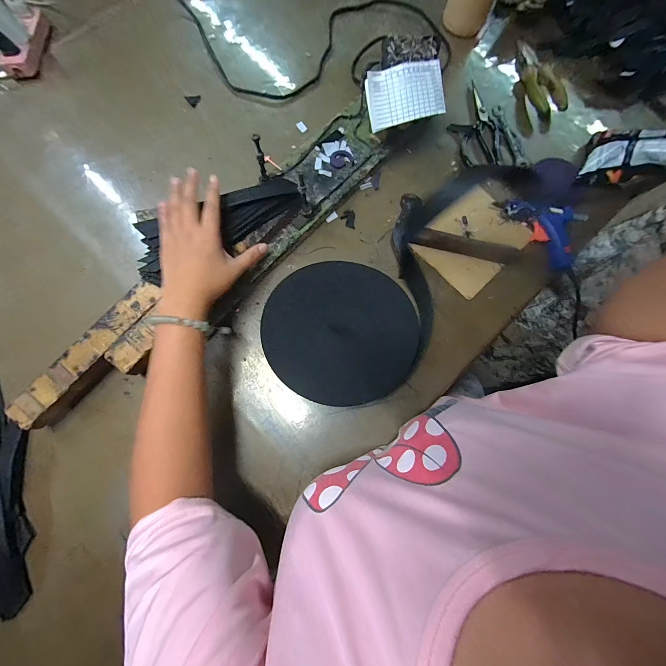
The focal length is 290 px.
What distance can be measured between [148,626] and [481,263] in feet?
1.68

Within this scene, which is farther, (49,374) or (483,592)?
(49,374)

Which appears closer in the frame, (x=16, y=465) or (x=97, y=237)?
(x=16, y=465)

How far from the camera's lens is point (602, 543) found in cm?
15.2

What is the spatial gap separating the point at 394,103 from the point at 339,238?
185 mm

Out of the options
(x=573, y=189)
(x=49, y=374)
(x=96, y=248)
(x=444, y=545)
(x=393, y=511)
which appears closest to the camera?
(x=444, y=545)

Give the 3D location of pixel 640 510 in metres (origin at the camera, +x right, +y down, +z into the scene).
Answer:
(0.173, 0.100, 0.161)

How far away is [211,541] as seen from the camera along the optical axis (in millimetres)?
226

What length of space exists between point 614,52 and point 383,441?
0.80 metres

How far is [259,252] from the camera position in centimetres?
37.7

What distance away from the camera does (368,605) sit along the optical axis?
0.541ft

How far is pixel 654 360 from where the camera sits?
24.0 centimetres

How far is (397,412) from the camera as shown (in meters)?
0.39

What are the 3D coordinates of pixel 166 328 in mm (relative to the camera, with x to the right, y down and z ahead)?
(-172, -4, 296)

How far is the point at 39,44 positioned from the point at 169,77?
0.23 m

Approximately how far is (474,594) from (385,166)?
0.51m

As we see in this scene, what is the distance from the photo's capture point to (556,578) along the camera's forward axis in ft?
0.48

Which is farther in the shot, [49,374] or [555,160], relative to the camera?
[555,160]

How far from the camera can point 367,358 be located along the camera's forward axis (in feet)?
1.30

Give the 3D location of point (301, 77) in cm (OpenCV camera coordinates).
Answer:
(-5.6, -44.5, 50.1)

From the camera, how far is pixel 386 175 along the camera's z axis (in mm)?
457

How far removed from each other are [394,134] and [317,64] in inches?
8.31

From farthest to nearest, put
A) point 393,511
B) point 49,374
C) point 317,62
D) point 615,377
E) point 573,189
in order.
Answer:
point 317,62
point 573,189
point 49,374
point 615,377
point 393,511
